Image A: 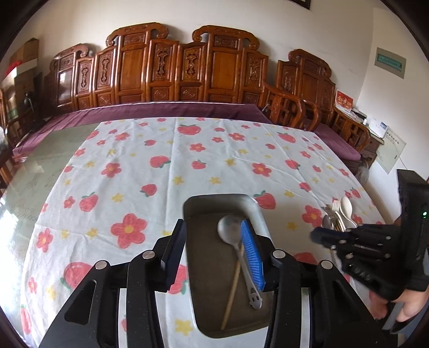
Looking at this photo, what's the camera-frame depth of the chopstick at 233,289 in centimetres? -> ~20.5 cm
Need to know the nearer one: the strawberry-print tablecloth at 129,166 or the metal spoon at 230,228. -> the metal spoon
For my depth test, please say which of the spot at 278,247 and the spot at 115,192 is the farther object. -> the spot at 115,192
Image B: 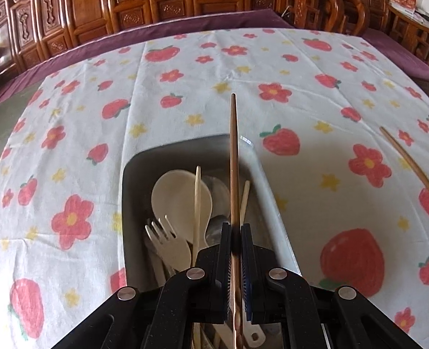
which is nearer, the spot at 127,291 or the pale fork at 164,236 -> the spot at 127,291
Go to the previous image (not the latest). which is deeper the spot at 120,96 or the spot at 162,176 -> the spot at 120,96
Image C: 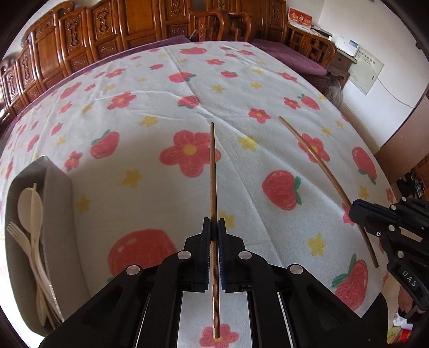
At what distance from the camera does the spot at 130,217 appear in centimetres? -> ~15.0 cm
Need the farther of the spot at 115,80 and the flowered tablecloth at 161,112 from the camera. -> the spot at 115,80
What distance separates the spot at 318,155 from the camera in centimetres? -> ~20.6 cm
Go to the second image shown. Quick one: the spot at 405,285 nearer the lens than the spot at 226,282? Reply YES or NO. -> NO
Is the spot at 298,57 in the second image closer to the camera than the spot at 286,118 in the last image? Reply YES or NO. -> NO
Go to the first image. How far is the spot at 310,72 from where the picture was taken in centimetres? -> ~104.9 cm
